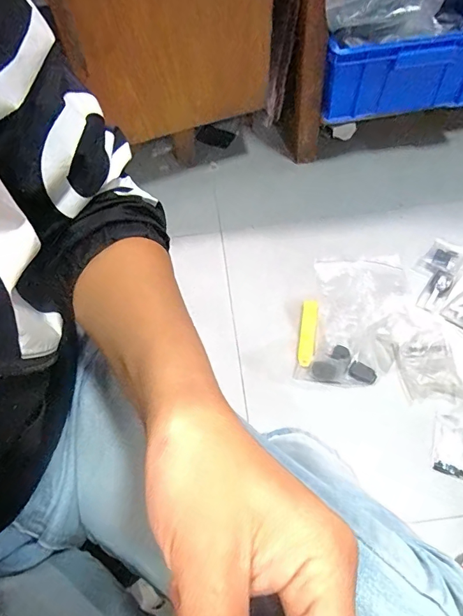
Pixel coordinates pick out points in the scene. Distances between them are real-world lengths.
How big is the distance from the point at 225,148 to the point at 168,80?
328 mm

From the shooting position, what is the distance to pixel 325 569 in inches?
4.62

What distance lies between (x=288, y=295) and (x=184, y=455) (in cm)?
68.7

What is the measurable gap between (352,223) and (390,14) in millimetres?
356

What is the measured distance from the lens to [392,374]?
0.711m

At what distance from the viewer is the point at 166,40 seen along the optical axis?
27.00 inches

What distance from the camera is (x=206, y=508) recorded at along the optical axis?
0.419 feet

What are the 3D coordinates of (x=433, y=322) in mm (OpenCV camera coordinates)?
(361, 27, 750)

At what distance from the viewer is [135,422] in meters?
0.290

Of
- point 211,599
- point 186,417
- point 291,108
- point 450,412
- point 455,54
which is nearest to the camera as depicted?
point 211,599

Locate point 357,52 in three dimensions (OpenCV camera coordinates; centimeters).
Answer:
(22.2, -45.0, 75.0)

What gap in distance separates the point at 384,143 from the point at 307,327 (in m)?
0.548

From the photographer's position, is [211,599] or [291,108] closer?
[211,599]

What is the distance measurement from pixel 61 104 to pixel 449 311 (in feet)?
2.396

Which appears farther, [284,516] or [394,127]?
[394,127]

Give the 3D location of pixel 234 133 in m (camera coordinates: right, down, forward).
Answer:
(0.007, -0.429, 1.040)

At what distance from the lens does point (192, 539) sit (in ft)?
0.403

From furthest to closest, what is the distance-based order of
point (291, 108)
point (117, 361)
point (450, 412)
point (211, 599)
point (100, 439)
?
point (291, 108)
point (450, 412)
point (100, 439)
point (117, 361)
point (211, 599)

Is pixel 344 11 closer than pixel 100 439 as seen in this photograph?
No

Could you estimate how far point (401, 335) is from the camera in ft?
2.412

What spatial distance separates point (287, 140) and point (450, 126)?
0.395 metres

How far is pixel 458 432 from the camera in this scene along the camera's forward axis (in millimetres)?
650

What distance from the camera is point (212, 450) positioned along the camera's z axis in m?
0.140
